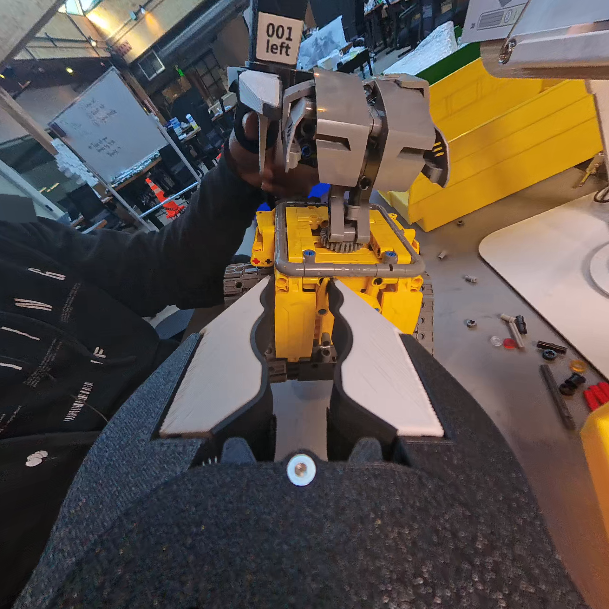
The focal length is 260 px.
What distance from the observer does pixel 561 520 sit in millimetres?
138

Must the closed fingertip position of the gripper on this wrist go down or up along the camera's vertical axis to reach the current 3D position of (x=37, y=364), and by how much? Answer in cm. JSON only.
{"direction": "down", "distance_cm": 7.9}

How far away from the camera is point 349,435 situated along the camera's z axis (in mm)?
75

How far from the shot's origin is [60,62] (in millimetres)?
4538

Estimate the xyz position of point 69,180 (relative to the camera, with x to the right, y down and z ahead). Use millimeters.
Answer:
(-4023, -2127, 4377)

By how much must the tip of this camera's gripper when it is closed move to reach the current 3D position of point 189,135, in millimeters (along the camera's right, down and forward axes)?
(-1721, -2520, 3682)

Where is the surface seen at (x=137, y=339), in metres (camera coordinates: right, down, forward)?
(-0.249, 0.052, 0.382)

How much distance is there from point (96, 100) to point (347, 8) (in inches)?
193.83

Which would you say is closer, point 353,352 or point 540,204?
point 353,352

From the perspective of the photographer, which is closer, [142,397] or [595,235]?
[142,397]

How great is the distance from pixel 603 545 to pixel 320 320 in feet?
0.590

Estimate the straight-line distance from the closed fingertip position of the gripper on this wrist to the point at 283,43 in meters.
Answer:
0.232

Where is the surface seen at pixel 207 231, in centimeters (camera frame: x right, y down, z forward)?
(-13.3, -10.1, 35.3)

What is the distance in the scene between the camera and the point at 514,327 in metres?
0.208

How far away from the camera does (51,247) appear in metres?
0.343

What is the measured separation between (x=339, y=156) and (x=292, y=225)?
4.9cm

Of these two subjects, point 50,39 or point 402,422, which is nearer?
point 402,422

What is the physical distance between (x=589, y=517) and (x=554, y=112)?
33.3 centimetres

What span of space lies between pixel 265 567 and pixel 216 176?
1.149ft

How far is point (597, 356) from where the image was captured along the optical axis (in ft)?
0.568

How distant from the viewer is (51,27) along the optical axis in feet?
14.427

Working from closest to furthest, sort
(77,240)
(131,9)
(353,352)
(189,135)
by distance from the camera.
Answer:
(353,352)
(77,240)
(189,135)
(131,9)

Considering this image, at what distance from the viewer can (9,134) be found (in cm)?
419.9

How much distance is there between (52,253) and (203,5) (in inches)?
292.82

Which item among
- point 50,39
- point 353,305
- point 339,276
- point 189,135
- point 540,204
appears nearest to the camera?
point 353,305

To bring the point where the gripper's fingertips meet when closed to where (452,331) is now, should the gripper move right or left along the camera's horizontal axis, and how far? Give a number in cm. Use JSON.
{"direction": "right", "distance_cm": 13.5}

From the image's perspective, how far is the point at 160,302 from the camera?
0.430m
